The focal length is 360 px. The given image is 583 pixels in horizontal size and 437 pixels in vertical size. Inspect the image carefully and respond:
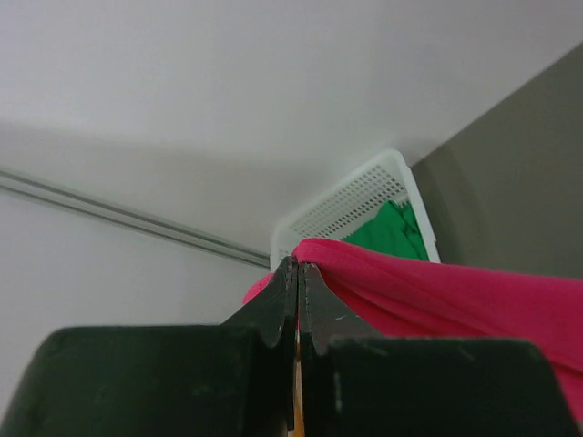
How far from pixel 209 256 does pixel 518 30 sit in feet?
2.227

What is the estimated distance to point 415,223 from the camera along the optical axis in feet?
1.953

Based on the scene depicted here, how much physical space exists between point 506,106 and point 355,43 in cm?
29.5

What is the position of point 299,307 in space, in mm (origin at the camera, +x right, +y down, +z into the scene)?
(1, 23, 93)

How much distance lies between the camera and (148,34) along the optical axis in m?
0.441

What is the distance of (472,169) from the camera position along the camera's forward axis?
1.979ft

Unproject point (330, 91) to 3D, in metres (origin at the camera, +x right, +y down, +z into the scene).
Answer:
(0.052, -0.196, 0.545)

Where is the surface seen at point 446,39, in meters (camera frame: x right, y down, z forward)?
(0.216, -0.257, 0.504)

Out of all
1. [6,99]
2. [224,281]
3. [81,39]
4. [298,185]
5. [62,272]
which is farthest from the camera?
[224,281]

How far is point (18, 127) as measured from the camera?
1.680 ft

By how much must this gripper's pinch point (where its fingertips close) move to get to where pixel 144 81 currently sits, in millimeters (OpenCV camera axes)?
(-211, -210, 339)

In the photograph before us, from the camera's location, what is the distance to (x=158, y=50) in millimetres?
458

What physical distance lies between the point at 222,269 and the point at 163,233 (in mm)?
152

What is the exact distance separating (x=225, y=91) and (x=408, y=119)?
311 mm

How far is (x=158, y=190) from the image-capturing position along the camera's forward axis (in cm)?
65.7

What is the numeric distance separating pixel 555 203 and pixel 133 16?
0.603m

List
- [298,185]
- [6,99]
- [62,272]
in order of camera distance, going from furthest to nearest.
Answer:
[298,185]
[62,272]
[6,99]

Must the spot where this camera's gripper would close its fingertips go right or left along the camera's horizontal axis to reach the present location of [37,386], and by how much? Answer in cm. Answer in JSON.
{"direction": "left", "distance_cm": 2.4}

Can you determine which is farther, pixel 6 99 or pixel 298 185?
pixel 298 185

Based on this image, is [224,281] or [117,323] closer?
[117,323]

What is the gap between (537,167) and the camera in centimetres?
52.3

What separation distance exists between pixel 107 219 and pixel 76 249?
0.271ft

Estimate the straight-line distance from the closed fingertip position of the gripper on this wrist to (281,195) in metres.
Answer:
0.573

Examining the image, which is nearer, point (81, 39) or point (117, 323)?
point (81, 39)

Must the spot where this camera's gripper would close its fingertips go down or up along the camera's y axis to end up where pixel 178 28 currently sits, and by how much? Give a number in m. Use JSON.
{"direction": "up", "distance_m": 0.258}

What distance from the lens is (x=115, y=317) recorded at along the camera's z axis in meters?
0.576

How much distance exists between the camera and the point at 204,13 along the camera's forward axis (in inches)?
16.99
